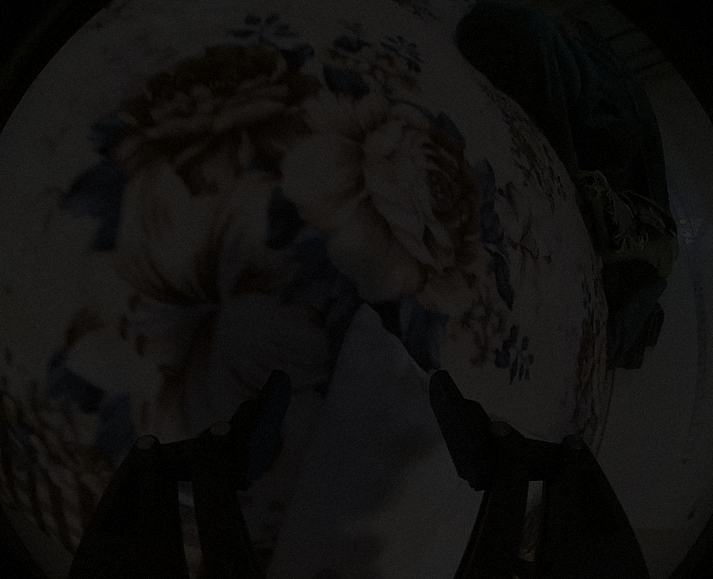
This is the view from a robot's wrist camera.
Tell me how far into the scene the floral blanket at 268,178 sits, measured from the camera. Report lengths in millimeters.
139 mm
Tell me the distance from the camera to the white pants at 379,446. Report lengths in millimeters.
147 mm
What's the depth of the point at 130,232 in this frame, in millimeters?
102 mm
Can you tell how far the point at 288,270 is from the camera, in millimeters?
141 mm
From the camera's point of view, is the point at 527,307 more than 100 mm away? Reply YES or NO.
YES
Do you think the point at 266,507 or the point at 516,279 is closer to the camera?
The point at 266,507
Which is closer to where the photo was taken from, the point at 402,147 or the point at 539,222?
The point at 402,147
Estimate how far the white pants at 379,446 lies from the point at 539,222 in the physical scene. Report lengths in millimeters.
299 mm
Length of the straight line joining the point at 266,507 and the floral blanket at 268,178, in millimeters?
193 mm
